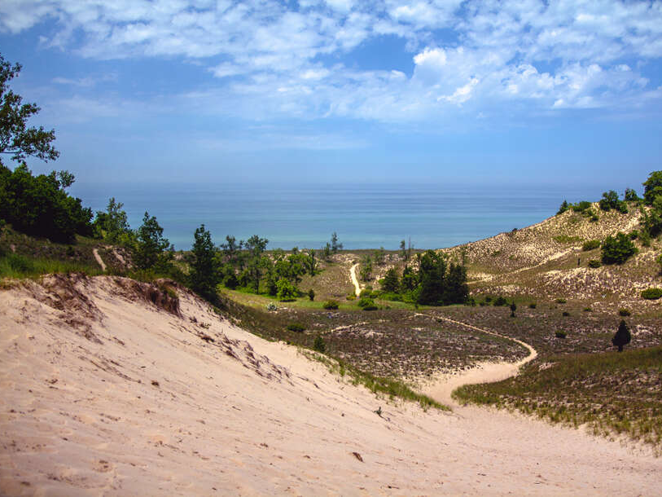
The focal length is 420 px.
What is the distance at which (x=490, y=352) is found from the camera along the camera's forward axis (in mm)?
28066

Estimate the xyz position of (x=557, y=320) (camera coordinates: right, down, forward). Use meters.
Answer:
(21.85, 6.97, 40.14)

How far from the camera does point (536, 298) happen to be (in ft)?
192

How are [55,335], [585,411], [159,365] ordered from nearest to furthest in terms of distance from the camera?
[55,335] → [159,365] → [585,411]

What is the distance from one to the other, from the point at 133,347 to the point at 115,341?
0.43m

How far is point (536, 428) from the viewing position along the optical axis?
566 inches

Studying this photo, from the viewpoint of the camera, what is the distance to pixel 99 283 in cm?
1473

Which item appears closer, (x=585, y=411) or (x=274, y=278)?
(x=585, y=411)

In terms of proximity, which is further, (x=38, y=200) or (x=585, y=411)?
(x=38, y=200)

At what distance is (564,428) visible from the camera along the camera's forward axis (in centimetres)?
1391

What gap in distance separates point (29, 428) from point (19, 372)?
1874mm

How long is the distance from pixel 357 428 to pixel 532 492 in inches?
157

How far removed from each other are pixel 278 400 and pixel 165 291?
30.4ft

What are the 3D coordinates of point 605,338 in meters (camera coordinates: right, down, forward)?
(21.21, 6.97, 32.14)

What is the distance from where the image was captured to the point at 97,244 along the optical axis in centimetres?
3708

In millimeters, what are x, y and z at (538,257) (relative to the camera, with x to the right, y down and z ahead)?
(39551, 1658, 79216)

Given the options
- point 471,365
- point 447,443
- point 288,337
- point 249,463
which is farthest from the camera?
point 288,337

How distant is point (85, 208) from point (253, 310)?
86.0 ft

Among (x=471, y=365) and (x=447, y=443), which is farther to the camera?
(x=471, y=365)

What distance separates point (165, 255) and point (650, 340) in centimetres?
3953

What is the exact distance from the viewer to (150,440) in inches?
219

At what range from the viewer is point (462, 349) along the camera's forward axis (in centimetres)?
2868

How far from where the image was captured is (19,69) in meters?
18.1
